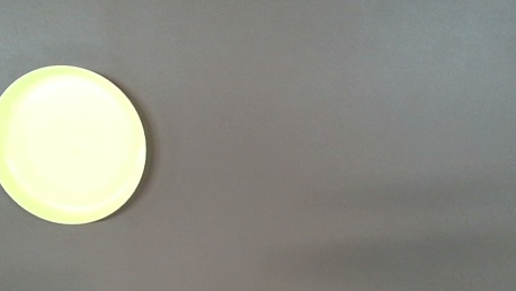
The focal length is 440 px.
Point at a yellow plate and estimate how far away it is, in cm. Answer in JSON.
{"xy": [67, 140], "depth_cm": 52.2}
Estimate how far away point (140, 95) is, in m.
0.52
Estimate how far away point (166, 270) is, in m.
0.56
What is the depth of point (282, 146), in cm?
52.7
